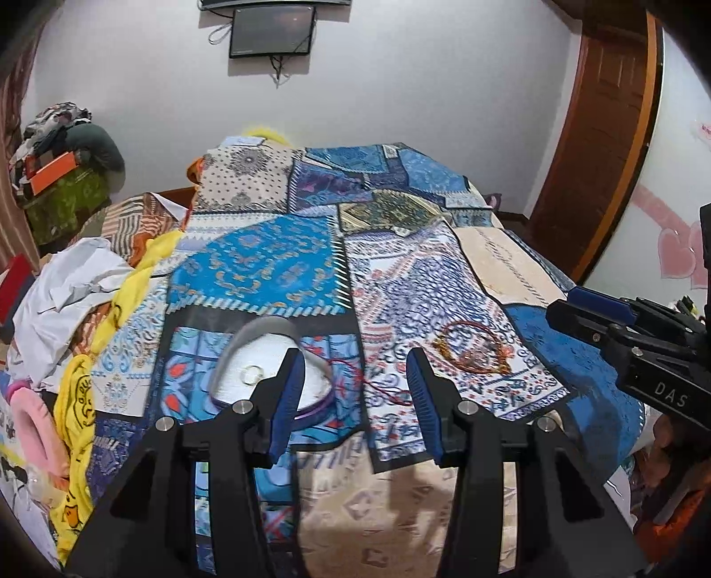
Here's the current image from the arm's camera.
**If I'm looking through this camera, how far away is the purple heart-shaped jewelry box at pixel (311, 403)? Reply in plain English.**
The distance from the camera to the purple heart-shaped jewelry box at pixel (311, 403) comes out to 7.3 inches.

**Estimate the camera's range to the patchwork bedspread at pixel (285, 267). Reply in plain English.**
Judging by eye, the patchwork bedspread at pixel (285, 267) is 13.2 inches from the camera.

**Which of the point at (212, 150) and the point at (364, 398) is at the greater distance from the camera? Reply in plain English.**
As for the point at (212, 150) and the point at (364, 398), the farther away is the point at (212, 150).

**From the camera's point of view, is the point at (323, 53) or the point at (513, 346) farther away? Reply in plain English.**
Comparing the point at (323, 53) and the point at (513, 346), the more distant object is the point at (323, 53).

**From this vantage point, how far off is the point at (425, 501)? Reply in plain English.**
The camera depth at the point at (425, 501) is 5.0 inches.

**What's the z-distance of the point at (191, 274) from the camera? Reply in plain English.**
In camera coordinates, the point at (191, 274) has a depth of 11.2 inches.

